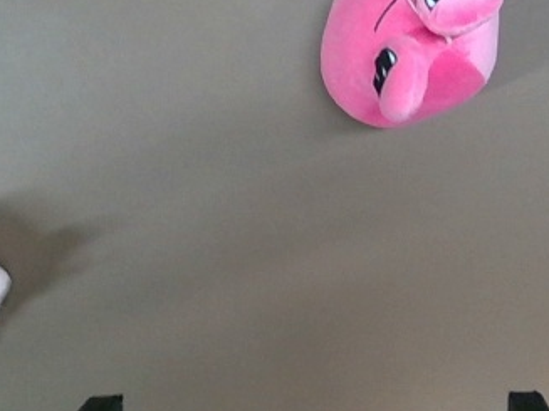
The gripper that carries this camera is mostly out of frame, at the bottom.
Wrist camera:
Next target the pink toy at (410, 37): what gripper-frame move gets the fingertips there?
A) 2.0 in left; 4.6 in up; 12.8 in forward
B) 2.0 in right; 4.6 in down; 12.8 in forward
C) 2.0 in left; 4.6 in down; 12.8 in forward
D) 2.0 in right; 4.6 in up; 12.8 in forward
D) 2.0 in right; 4.6 in up; 12.8 in forward
